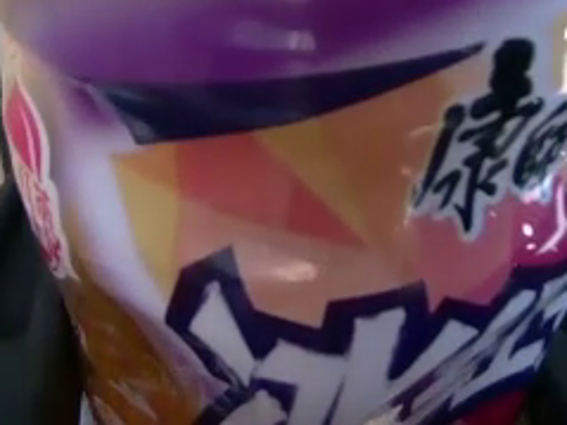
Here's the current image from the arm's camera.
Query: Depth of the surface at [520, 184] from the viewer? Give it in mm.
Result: Approximately 67 mm
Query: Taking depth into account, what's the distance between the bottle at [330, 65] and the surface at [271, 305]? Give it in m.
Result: Approximately 0.022 m
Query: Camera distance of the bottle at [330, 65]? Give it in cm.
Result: Approximately 5.6 cm
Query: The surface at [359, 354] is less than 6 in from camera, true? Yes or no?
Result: Yes
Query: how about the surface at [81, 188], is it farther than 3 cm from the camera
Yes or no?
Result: Yes
